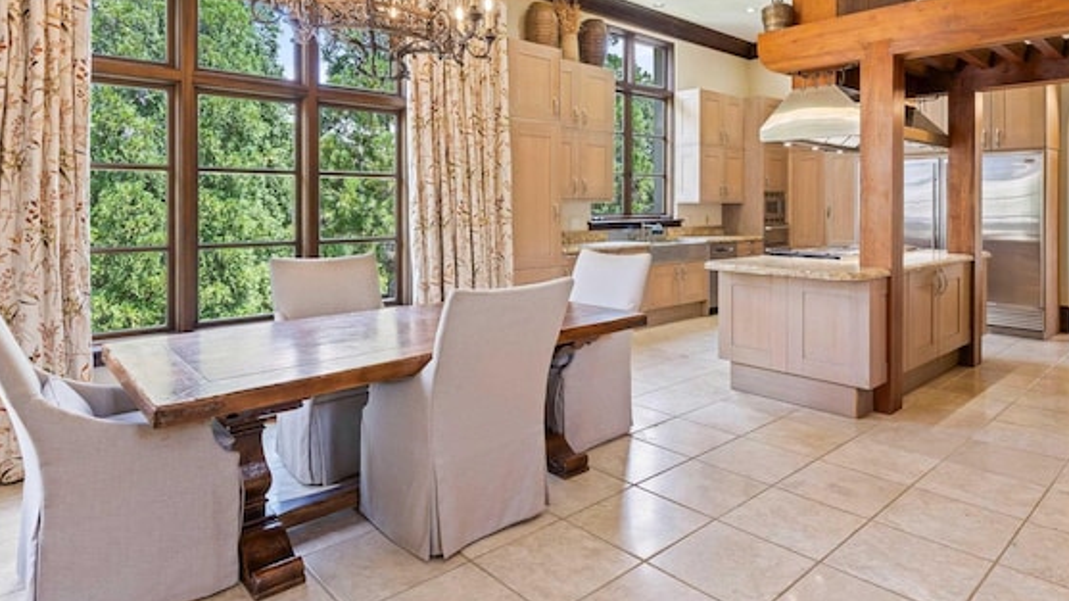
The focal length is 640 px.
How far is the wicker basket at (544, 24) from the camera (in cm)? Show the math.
Endpoints: (541, 1), (541, 44)
True size ≈ 37.4 cm
Apparent size = 44 - 1 = 43 px
Distance from the camera = focal length * true size / apparent size = 640 * 37.4 / 43 = 556.7 cm
